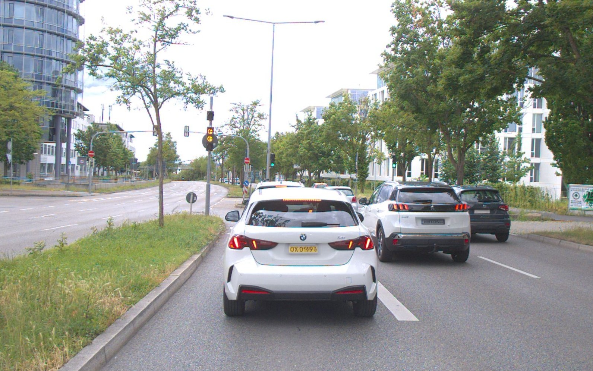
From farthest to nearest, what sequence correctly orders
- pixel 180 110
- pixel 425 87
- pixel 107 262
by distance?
pixel 425 87, pixel 180 110, pixel 107 262

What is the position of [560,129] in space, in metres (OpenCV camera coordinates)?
(14.23, -2.88, 32.36)

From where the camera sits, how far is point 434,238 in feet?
35.8

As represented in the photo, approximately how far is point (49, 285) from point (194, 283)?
9.55 ft

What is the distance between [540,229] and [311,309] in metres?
16.3

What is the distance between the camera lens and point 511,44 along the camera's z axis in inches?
793

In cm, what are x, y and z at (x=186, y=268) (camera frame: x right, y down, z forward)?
(-183, 131, 996)

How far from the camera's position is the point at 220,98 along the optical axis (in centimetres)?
1611

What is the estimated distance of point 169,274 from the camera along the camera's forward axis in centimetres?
913

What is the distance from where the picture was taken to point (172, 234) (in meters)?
14.2

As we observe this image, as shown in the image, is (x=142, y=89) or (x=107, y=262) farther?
(x=142, y=89)

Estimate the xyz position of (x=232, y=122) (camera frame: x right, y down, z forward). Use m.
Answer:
(-8.30, -7.82, 77.81)

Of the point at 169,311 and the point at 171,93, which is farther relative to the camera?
the point at 171,93

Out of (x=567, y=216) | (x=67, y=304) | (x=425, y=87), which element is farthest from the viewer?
(x=425, y=87)

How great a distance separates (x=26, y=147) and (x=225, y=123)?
80.7 feet

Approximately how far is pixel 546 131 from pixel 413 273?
25757 mm

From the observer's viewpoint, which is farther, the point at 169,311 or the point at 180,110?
the point at 180,110

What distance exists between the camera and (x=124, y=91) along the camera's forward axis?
1659cm

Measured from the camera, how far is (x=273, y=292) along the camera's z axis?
251 inches

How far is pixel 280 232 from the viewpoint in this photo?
255 inches

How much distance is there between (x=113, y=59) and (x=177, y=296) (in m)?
9.54

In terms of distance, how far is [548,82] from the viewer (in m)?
18.7

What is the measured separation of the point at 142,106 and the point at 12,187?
4524 cm
